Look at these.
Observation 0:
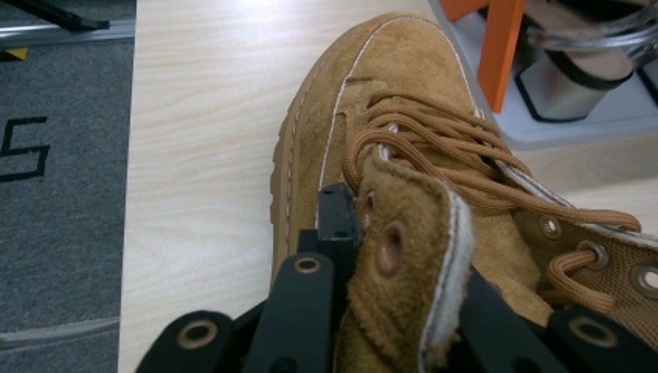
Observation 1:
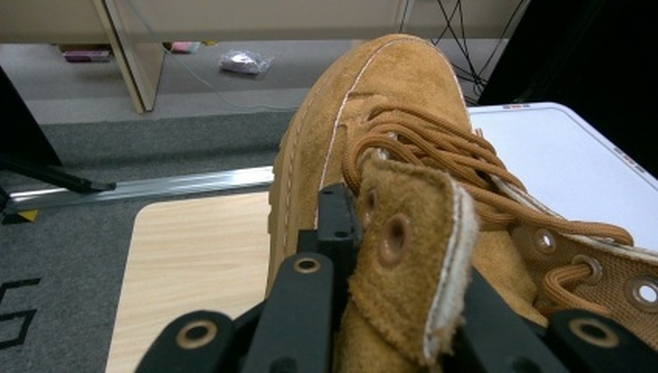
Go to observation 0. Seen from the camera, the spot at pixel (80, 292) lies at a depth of 77.9 cm.
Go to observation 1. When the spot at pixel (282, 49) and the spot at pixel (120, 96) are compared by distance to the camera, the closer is the spot at pixel (120, 96).
